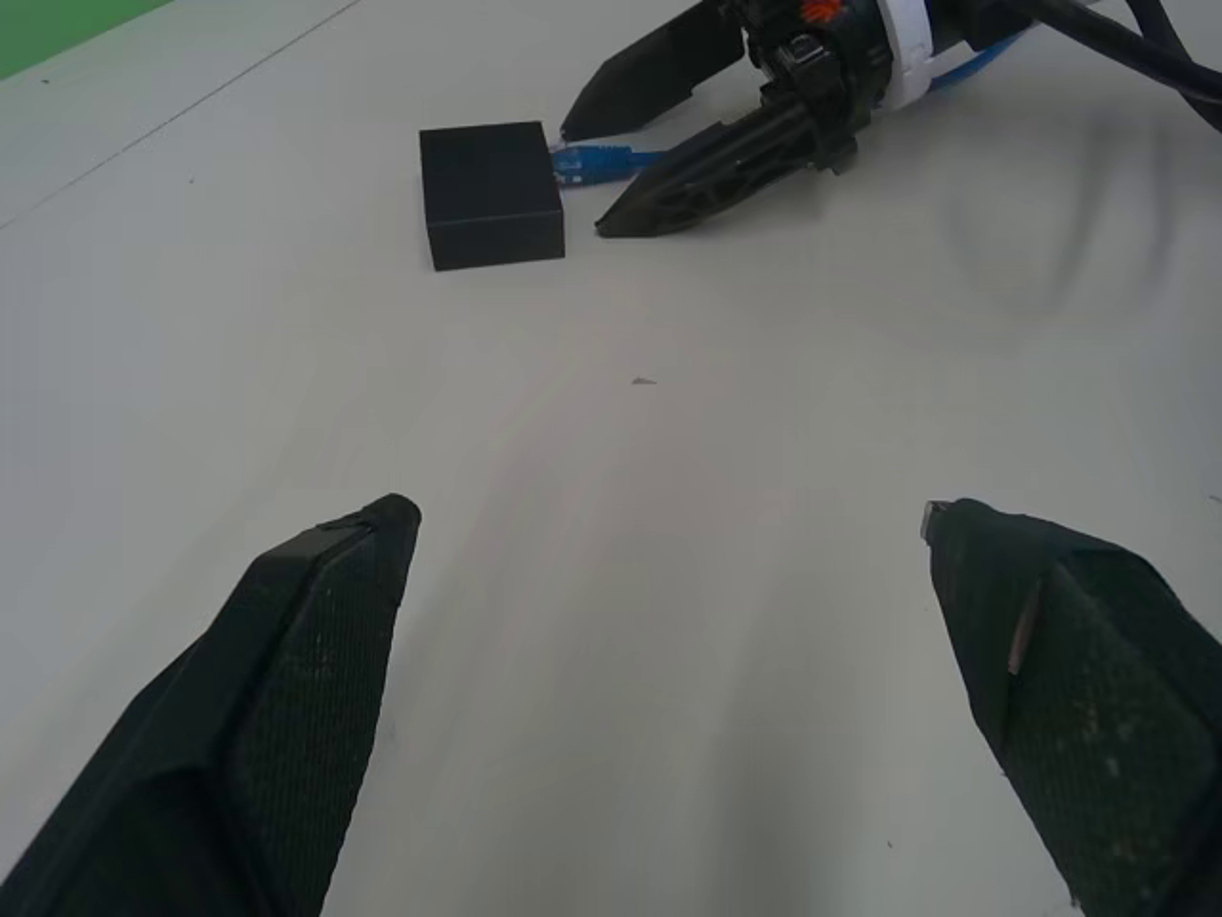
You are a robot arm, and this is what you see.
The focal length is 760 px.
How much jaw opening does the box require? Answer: about 4.6 cm
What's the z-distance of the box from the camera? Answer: about 26.4 cm
